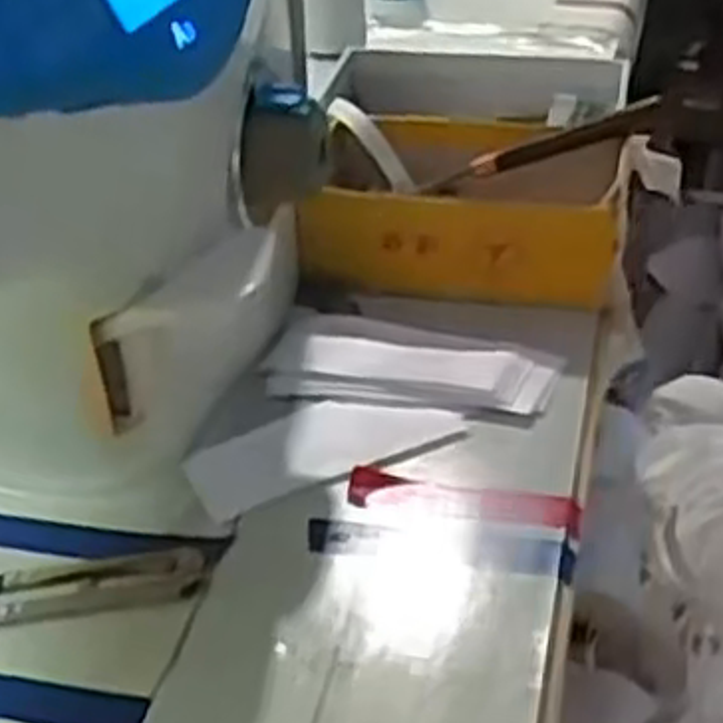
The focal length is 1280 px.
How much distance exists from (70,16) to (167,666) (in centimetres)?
20.4

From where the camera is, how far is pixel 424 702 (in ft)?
1.312

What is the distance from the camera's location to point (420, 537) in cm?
45.3

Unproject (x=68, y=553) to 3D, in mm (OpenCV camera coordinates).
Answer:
(-106, 69, 466)

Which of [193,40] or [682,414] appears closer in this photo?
[193,40]

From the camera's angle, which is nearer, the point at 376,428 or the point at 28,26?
the point at 28,26

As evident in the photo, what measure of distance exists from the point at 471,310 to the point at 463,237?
3.3cm

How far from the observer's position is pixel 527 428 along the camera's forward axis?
0.511 meters

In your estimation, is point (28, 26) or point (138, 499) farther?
point (138, 499)

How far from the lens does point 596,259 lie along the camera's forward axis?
559 mm

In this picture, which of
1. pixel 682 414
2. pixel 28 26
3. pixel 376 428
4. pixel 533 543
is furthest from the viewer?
pixel 682 414

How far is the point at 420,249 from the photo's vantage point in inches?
22.82

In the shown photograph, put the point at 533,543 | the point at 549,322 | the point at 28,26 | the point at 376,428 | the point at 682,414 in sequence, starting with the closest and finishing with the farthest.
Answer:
the point at 28,26, the point at 533,543, the point at 376,428, the point at 549,322, the point at 682,414

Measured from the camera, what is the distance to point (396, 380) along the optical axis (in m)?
0.530

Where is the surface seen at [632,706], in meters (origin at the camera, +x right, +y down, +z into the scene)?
(0.145, 0.184, 0.689)

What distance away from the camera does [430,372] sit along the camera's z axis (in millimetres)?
533

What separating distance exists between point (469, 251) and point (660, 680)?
286mm

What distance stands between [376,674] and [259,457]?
12.2 centimetres

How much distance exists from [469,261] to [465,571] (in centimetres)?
18.3

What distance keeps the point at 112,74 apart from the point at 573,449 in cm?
23.8

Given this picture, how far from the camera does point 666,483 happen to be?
29.98 inches

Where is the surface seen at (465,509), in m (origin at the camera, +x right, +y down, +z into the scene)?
(0.038, 0.054, 0.467)

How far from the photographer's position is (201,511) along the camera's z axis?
0.480 meters
